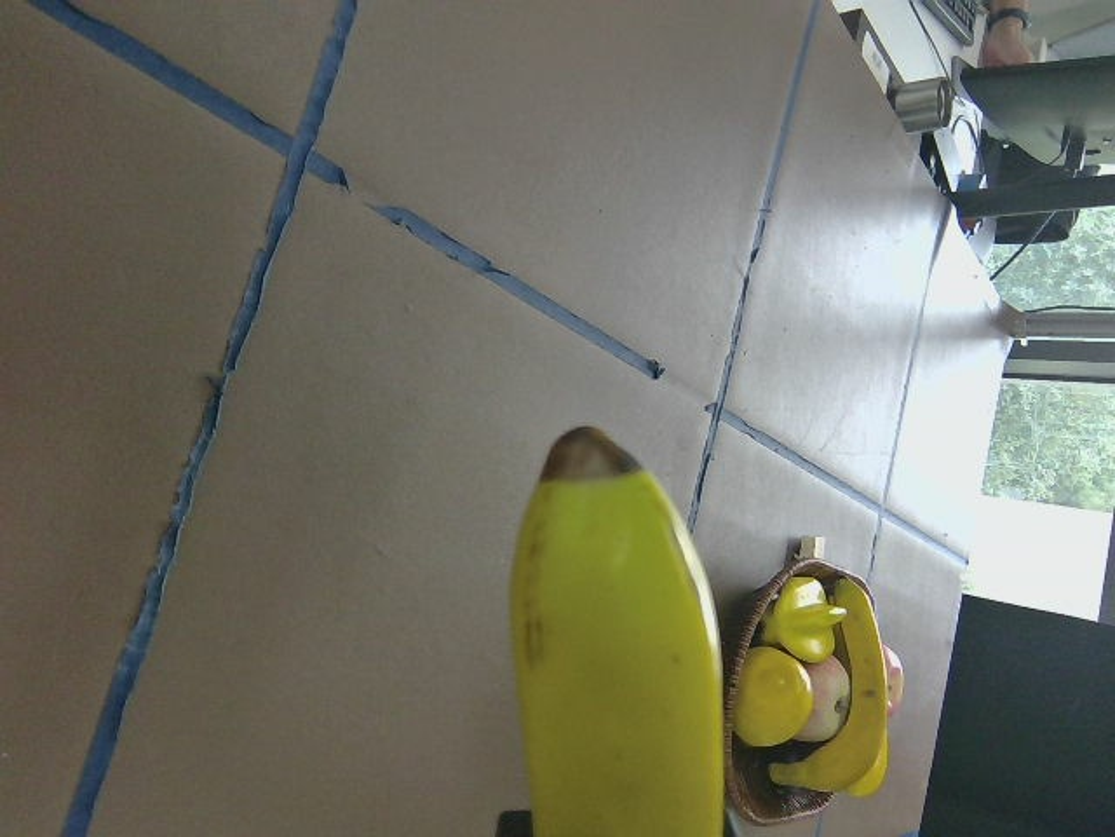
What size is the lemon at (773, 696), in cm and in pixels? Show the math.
Actual span ≈ 7.1 cm
Opposite edges: (773, 649), (773, 743)
Span in the image = 743 - 649 = 94 px
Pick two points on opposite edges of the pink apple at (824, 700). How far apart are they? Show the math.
Actual span ≈ 6.9 cm
Opposite edges: (819, 739), (831, 656)
Span in the image = √((831 - 819)² + (739 - 656)²) = 84 px
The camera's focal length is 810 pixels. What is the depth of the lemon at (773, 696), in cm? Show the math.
Depth = focal length × actual span / span in the image = 810 × 7.1 / 94 = 61.2 cm
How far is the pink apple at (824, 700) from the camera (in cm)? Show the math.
Depth = focal length × actual span / span in the image = 810 × 6.9 / 84 = 66.5 cm
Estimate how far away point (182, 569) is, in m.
0.343
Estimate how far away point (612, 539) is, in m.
0.124
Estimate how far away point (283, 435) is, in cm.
37.2
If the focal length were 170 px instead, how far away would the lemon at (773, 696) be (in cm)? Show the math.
Depth = focal length × actual span / span in the image = 170 × 7.1 / 94 = 12.8 cm
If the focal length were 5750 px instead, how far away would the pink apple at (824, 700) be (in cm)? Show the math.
Depth = focal length × actual span / span in the image = 5750 × 6.9 / 84 = 472.3 cm
